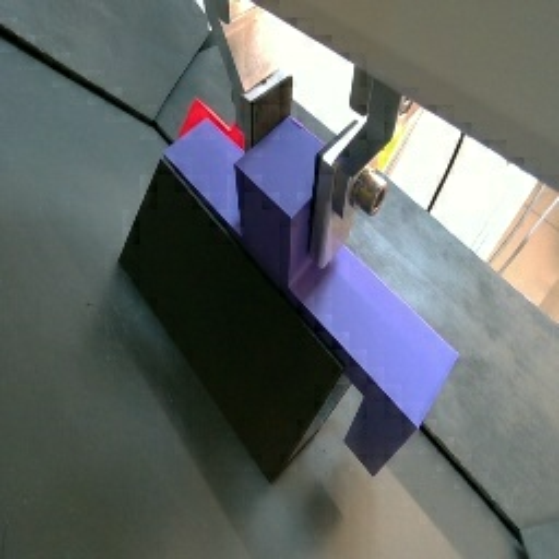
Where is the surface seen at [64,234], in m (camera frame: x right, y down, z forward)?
(-0.104, -0.018, 0.169)

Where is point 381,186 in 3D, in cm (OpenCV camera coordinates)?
(3.6, -2.4, 11.2)

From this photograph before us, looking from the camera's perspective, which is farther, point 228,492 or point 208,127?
point 208,127

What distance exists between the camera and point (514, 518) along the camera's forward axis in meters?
0.29

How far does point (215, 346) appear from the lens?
0.516 ft

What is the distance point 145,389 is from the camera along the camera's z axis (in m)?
0.13

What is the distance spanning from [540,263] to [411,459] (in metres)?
1.92

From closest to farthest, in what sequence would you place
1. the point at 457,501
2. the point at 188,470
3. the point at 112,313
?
the point at 188,470 → the point at 112,313 → the point at 457,501

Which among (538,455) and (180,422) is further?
(538,455)

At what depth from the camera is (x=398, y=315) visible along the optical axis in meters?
0.14

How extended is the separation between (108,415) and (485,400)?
355 millimetres

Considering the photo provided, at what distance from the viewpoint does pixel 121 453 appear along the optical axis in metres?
0.11

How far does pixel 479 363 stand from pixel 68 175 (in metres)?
0.39

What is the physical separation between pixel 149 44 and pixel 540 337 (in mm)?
558

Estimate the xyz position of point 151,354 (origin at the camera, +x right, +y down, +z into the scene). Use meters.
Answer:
(-0.053, 0.024, 0.150)

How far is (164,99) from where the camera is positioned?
19.85 inches

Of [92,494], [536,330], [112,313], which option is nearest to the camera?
[92,494]

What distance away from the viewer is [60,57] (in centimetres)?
36.7

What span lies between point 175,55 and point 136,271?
42.3 centimetres

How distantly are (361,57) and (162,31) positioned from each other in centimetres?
51.2

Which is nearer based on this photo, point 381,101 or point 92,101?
point 381,101

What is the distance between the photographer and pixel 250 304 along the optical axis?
0.15 metres

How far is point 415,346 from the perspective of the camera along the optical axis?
13.5 cm
